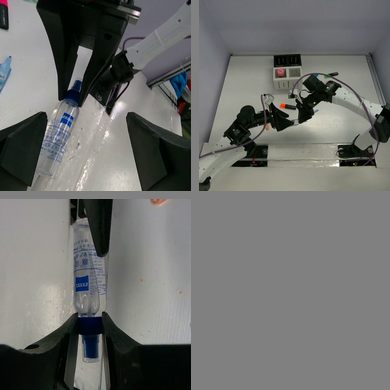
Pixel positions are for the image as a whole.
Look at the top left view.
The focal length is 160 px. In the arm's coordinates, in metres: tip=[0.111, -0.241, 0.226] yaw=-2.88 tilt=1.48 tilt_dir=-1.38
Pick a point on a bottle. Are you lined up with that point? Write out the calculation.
Bottle: at (57, 137)
Going straight down, the gripper lands at: (66, 125)
Gap right in the picture ≈ -0.008 m
Gap up in the picture ≈ -0.013 m
Picture right, in the arm's axes = (cos(yaw), sin(yaw)) = (cos(-2.88), sin(-2.88)) = (-0.966, -0.259)
Picture up, in the arm's axes = (-sin(yaw), cos(yaw)) = (0.259, -0.966)
Move = gap right × picture right + gap up × picture up = -0.008 × (-0.966, -0.259) + (-0.013) × (0.259, -0.966) = (0.004, 0.015) m
Target = tip + move = (0.111, -0.241) + (0.004, 0.015) = (0.115, -0.226) m
Distance to move = √(0.004² + 0.015²) = 0.016 m
Lined up (within 0.02 m)? 0.016 < 0.02, so yes
